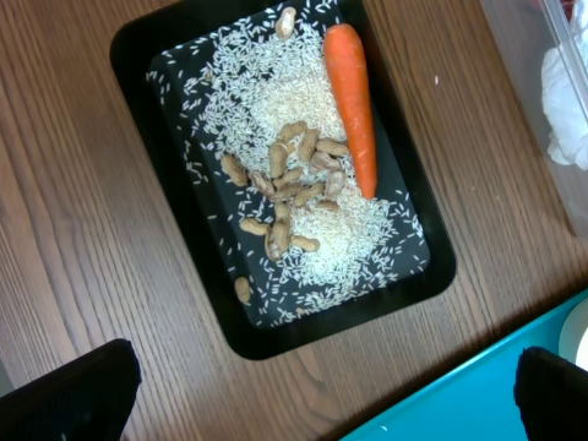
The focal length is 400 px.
direct distance the surface at (199,76)–the surface at (192,191) ... 9 cm
camera depth of the surface at (199,76) ... 33 cm
distance between the surface at (130,27) and the surface at (379,189) ... 22 cm
lens-to-surface at (488,298) distance ... 33 cm
the surface at (92,393)-to-surface at (210,196) depth gap ... 26 cm
the surface at (130,27) depth (from camera) ... 30 cm
the surface at (379,189) range from camera ... 33 cm
